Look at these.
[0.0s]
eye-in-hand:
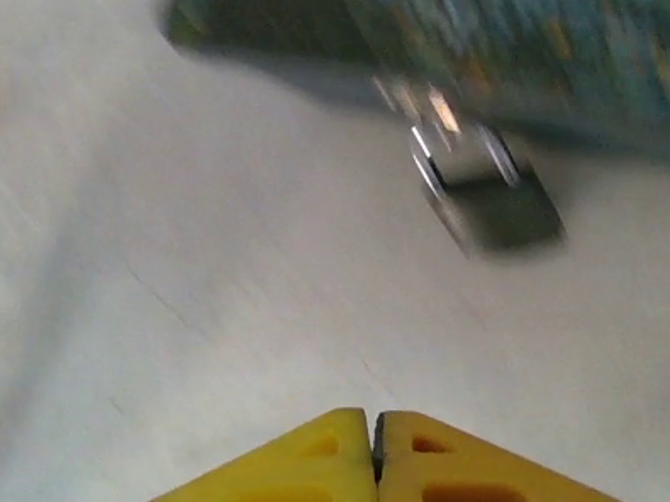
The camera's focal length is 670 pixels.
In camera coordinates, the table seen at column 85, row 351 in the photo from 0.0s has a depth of 32 cm.
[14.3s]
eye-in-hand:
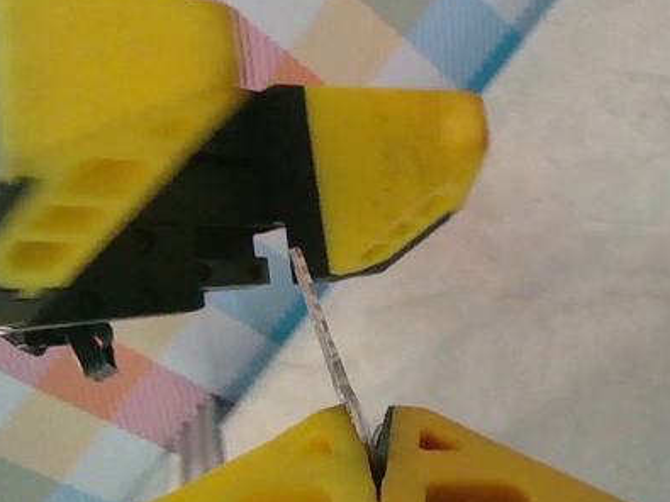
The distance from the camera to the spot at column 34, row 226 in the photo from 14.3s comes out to 11 cm.
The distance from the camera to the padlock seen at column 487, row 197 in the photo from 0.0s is 18 cm.
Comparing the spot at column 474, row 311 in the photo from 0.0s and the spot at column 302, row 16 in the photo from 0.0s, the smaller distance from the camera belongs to the spot at column 302, row 16 in the photo from 0.0s.
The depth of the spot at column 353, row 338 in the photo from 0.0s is 23 cm.
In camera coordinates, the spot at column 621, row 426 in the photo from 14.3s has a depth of 32 cm.
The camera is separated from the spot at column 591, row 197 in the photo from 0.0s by 19 cm.
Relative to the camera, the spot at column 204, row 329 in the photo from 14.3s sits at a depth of 74 cm.
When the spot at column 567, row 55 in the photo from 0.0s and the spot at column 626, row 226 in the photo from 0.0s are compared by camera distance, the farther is the spot at column 626, row 226 in the photo from 0.0s.
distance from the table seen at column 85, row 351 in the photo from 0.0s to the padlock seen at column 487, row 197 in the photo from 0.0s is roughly 22 cm
